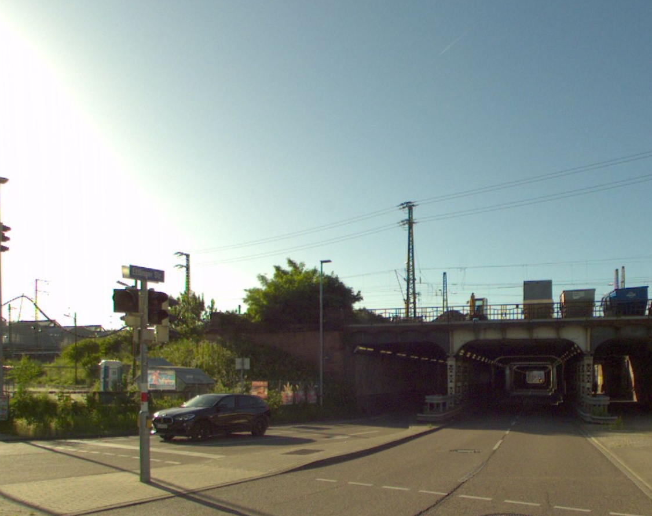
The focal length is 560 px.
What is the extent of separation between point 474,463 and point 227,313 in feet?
95.2

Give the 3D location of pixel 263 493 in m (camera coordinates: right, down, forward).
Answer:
(-0.93, 3.42, 7.92)

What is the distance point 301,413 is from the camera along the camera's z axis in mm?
28969

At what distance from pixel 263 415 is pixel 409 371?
102 ft

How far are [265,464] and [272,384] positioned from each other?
21.0m

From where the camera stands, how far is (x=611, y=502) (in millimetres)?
6958

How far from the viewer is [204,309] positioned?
2339 inches

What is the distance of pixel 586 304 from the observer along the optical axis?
105 feet

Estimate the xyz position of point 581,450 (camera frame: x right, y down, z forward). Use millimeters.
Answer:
(6880, 4975, 13896)

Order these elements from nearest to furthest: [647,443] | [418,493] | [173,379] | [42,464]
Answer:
[418,493] → [42,464] → [647,443] → [173,379]

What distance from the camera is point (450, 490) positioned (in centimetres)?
802

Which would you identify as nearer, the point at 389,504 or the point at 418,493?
the point at 389,504

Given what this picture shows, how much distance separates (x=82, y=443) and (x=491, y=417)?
22323 millimetres

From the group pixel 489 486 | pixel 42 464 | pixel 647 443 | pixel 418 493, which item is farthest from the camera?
pixel 647 443

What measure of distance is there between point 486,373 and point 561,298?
66.8ft

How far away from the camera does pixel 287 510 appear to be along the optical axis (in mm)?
6765

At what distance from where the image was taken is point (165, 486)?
8.67 meters

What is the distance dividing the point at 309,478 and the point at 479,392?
42.1 meters

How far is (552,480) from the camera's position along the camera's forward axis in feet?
29.2

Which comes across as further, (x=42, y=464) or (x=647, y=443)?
(x=647, y=443)

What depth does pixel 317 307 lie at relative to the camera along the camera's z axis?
36.8 metres

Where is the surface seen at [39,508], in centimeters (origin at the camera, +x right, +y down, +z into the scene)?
(-369, 316, 706)

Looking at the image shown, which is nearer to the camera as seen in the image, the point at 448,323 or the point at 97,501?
the point at 97,501
